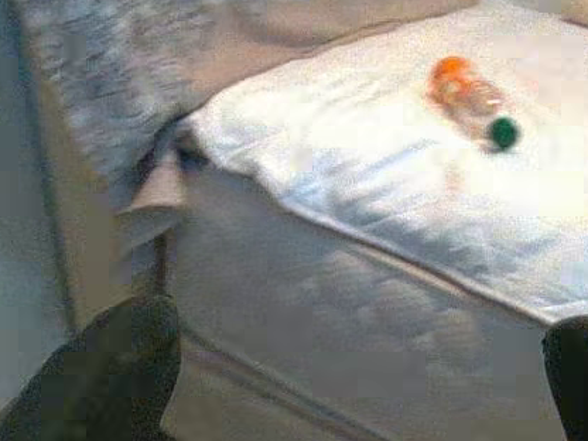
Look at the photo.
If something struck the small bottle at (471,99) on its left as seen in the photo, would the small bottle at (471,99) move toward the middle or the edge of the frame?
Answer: the edge
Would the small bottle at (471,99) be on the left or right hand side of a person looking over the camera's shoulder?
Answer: right
